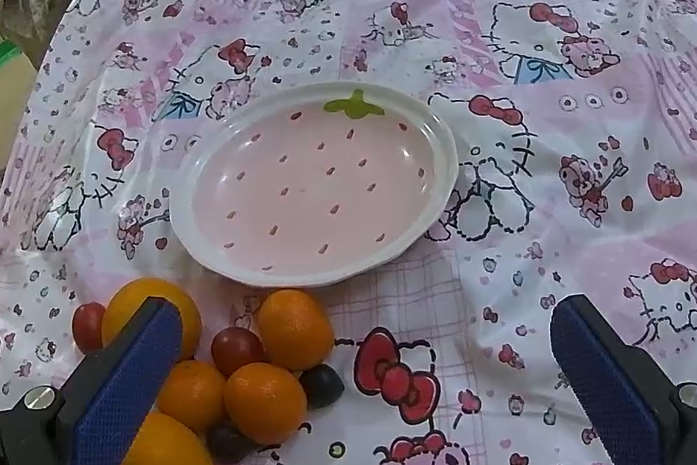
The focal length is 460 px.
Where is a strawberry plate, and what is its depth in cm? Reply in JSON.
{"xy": [314, 190], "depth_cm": 32.9}
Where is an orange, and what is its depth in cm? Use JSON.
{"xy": [161, 455], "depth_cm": 16.2}
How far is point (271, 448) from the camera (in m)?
0.203
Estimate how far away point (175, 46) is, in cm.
48.3
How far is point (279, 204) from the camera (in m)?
0.323
